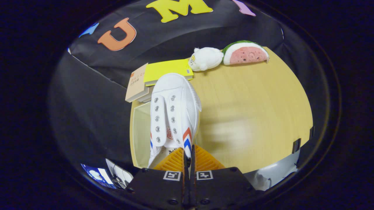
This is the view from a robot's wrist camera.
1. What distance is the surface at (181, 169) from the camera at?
8 cm, roughly.
